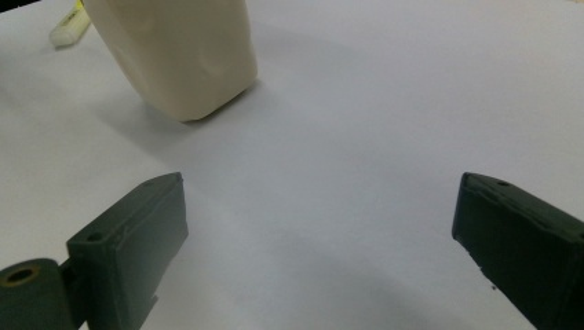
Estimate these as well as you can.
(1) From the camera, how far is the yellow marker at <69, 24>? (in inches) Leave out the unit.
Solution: 13
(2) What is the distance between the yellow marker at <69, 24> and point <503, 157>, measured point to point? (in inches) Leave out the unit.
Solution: 17
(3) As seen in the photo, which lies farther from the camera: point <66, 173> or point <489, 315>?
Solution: point <66, 173>
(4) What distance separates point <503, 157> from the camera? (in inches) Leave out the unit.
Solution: 7
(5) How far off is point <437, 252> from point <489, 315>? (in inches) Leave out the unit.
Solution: 1
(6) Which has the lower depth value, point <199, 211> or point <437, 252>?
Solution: point <437, 252>
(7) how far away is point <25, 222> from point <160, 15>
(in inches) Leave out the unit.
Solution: 6
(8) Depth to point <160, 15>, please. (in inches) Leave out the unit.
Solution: 6
